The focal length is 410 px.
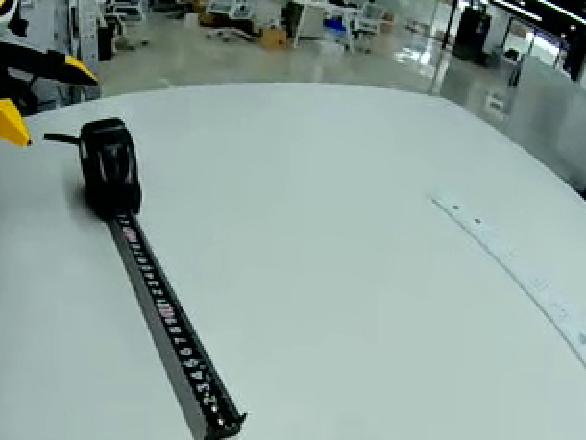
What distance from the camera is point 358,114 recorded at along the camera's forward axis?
67.7 centimetres

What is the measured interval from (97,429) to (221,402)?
7.9 cm

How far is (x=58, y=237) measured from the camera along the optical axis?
32.3 cm

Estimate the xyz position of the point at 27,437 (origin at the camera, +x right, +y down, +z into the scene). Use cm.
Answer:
(-15.8, 12.3, 17.9)

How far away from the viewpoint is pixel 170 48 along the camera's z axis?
3.73 metres

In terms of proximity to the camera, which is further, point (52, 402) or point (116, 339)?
point (116, 339)

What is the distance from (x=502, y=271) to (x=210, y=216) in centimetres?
31.4

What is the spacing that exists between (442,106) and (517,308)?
61.8 centimetres

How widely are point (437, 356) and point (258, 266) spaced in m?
0.16

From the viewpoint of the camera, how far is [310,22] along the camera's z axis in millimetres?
4394

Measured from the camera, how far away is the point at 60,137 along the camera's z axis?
49.3cm

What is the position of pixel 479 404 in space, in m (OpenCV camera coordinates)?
(0.149, 0.127, 0.266)

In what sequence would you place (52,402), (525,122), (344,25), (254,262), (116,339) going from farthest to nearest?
(344,25)
(525,122)
(254,262)
(116,339)
(52,402)

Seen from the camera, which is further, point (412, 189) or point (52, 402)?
point (412, 189)

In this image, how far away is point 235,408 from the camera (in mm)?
219

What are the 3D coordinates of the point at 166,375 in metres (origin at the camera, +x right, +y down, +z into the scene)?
(-0.081, 0.099, 0.237)

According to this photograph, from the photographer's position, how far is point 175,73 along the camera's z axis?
10.243 ft

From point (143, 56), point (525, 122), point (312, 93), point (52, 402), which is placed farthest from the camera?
point (143, 56)

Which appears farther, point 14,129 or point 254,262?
point 254,262

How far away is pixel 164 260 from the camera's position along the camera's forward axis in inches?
12.59

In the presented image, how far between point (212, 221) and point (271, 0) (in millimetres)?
4628

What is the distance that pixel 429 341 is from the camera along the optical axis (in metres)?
0.31

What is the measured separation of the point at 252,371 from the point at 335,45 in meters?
4.96
